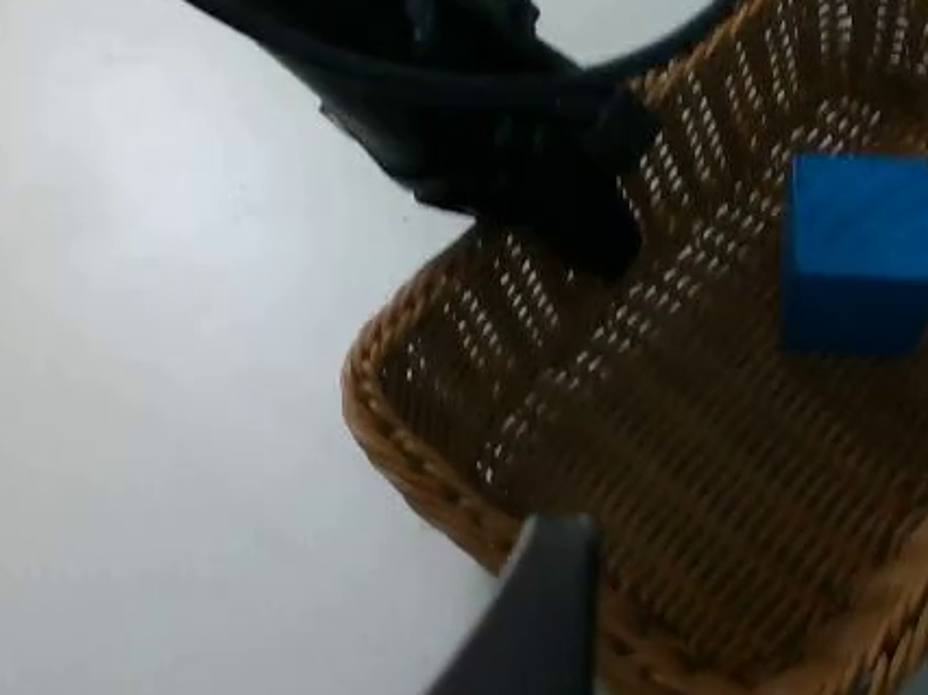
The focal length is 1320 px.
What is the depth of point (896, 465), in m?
0.49
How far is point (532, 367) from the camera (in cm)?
50.6
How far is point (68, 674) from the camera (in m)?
0.46
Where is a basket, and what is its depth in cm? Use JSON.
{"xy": [412, 445], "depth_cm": 42.8}
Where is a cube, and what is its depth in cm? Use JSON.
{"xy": [863, 249], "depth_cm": 47.7}
